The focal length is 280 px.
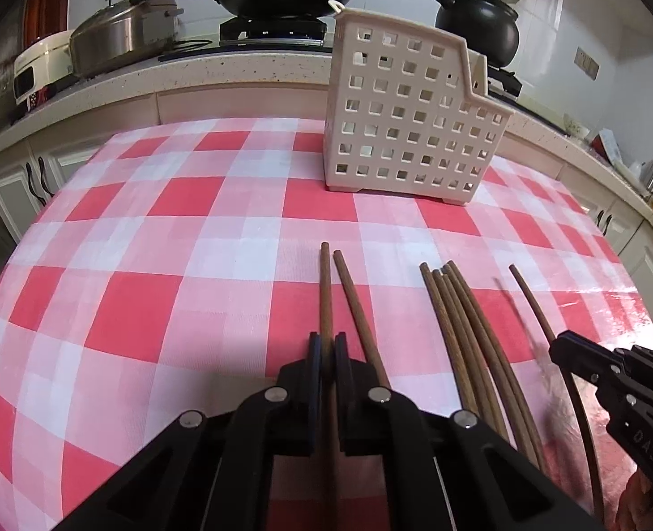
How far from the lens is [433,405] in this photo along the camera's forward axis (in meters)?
0.12

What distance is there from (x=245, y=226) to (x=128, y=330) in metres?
0.10

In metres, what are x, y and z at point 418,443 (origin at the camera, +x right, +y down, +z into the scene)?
(0.023, 0.045, 0.057)

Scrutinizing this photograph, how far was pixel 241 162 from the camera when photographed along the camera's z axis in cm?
24.5

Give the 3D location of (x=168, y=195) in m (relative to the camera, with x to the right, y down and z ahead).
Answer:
(-0.135, -0.061, 0.203)

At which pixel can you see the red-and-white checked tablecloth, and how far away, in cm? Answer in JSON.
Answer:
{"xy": [159, 265], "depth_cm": 15.4}

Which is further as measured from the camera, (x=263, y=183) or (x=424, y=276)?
(x=263, y=183)

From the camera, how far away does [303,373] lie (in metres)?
0.09

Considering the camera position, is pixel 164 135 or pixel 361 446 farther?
pixel 164 135

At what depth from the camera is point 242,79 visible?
0.28 m

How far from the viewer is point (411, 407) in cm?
7.1

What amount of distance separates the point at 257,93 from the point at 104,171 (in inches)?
8.55

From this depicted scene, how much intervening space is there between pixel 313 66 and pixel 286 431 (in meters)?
0.35

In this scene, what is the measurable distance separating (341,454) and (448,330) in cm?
8.8

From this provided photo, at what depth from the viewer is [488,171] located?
0.32 m

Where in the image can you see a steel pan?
(123,32)

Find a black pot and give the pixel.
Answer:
(477, 23)

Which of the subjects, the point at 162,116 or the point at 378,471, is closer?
the point at 378,471

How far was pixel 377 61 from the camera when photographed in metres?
0.14

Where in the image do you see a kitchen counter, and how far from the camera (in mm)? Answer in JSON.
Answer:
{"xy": [194, 72], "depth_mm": 263}

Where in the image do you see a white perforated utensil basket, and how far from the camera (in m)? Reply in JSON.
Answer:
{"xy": [410, 127], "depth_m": 0.180}

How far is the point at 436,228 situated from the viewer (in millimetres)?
209
